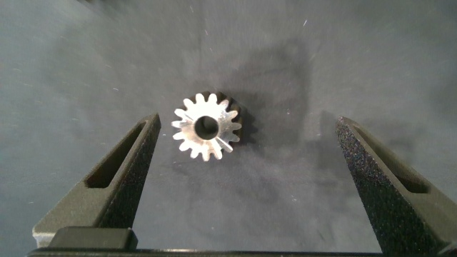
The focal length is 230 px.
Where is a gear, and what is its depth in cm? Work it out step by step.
Pixel: (207, 127)
Opposite edges: (203, 95), (210, 154)
Size in pixels = √((210 − 203)² + (154 − 95)²) = 59 px
True size ≈ 3.6 cm
Depth = focal length × true size ÷ size in pixels = 230 × 3.6 ÷ 59 = 14.0 cm
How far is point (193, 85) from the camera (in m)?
0.156
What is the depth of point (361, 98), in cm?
15.2
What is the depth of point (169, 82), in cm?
15.7
